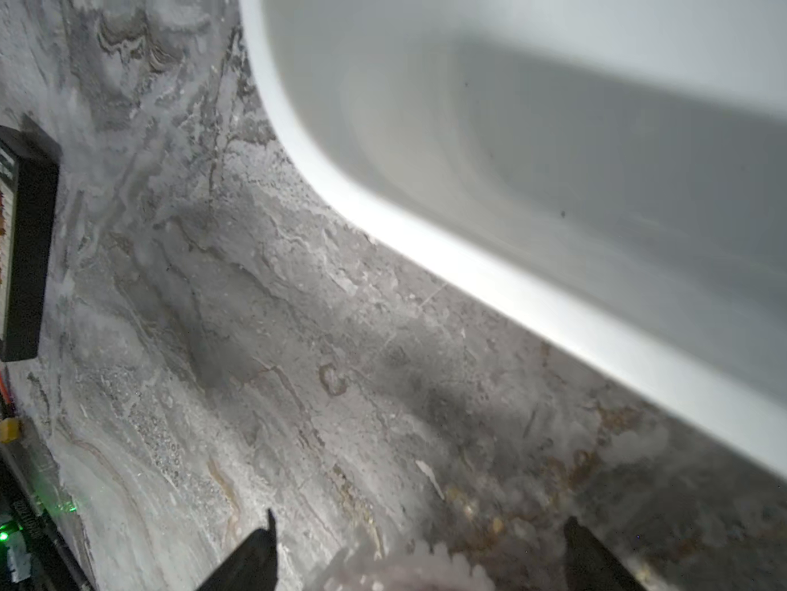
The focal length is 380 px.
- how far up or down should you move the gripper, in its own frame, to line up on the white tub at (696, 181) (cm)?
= up 7.8
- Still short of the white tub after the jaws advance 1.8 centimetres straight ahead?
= yes
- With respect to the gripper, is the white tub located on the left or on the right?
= right
